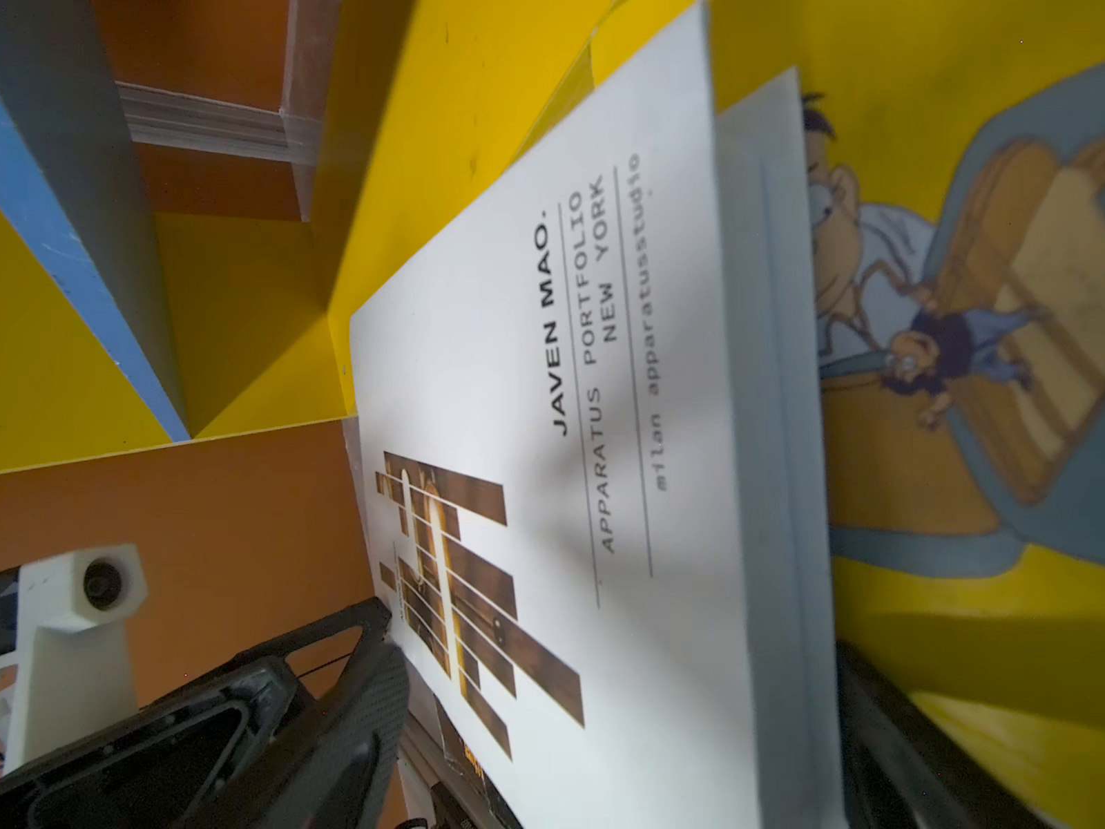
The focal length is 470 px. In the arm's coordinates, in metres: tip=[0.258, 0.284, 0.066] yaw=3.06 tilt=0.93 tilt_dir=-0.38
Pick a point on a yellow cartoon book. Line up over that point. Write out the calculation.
Yellow cartoon book: at (1039, 360)
Where the gripper would land: (616, 660)
Offset right in the picture ≈ 0.051 m
Offset up in the picture ≈ 0.061 m
Picture right, in the arm's axes = (cos(yaw), sin(yaw)) = (cos(3.06), sin(3.06)) = (-0.997, 0.082)
Picture up, in the arm's axes = (-sin(yaw), cos(yaw)) = (-0.082, -0.997)
Move = offset right * picture right + offset up * picture up = 0.051 * (-0.997, 0.082) + 0.061 * (-0.082, -0.997) = (-0.056, -0.057) m
Goal = tip + move = (0.258, 0.284) + (-0.056, -0.057) = (0.202, 0.227) m
Distance to move = sqrt((-0.056)^2 + (-0.057)^2) = 0.080 m
Lined up to begin with (within 0.02 m)? 0.080 >= 0.02, so no
